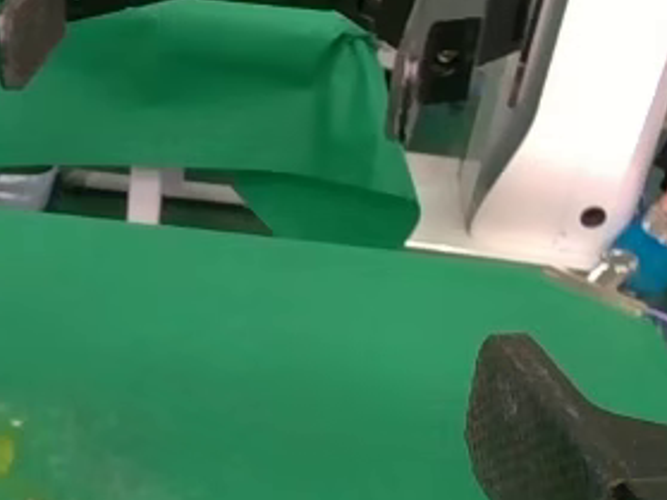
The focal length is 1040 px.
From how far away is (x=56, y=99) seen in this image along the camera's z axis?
1193 millimetres

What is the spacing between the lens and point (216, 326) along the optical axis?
0.713m

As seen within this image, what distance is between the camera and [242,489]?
58.7 cm

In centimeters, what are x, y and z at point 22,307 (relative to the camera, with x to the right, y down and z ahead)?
(-21.2, 3.9, 69.0)

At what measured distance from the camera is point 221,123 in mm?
1226

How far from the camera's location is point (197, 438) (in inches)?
24.21

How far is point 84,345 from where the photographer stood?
0.667m

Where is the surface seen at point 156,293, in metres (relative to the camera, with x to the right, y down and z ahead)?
(-0.125, 0.030, 0.733)

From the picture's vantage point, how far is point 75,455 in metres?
0.578

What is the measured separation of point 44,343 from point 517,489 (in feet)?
1.814

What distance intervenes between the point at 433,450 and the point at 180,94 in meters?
0.671

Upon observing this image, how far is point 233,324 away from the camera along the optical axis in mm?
721

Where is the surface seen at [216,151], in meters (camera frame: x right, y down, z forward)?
(-0.141, -0.116, 1.241)

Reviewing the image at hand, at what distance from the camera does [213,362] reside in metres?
0.682
